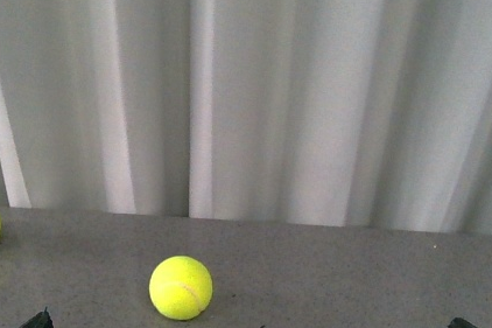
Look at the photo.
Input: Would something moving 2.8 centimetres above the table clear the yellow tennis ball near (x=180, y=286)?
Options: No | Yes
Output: No
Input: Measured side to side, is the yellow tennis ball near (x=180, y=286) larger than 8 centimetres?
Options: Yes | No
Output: No
